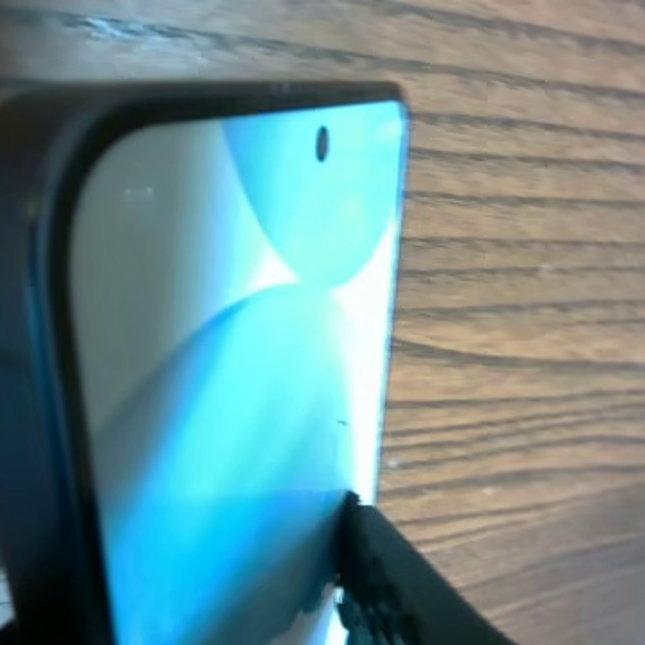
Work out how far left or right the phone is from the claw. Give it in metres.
left by 0.008 m

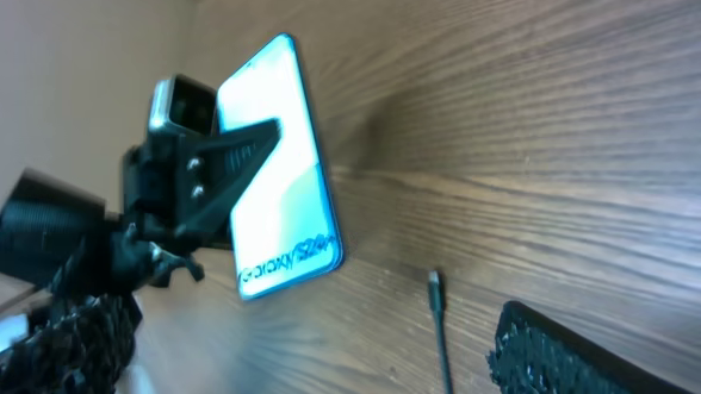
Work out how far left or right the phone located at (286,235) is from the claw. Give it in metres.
left by 0.017 m

